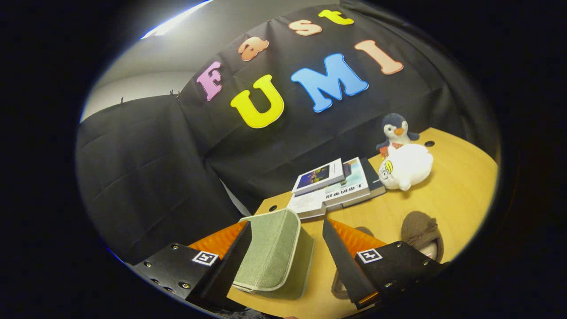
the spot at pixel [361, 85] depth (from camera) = 0.591 metres.
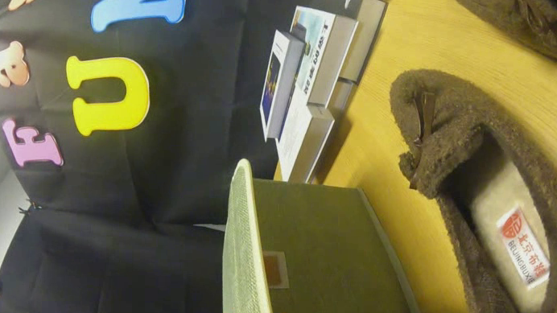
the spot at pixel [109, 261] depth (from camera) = 0.785 metres.
